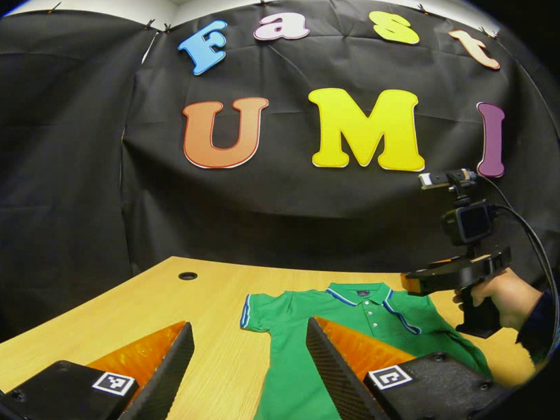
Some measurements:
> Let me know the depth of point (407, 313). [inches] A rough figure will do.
14 in from the camera.
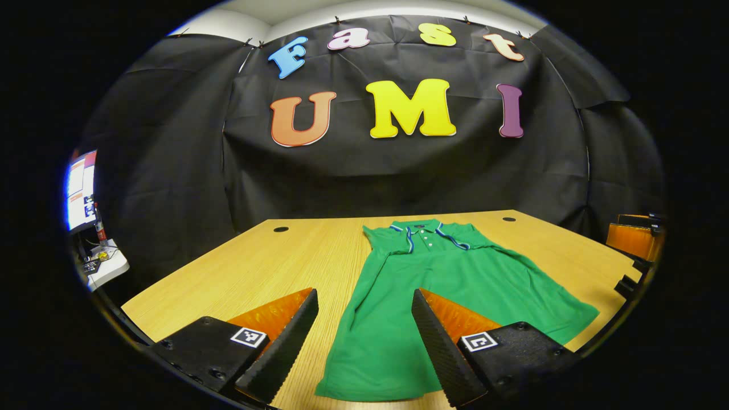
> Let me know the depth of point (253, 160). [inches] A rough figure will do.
29 in from the camera.
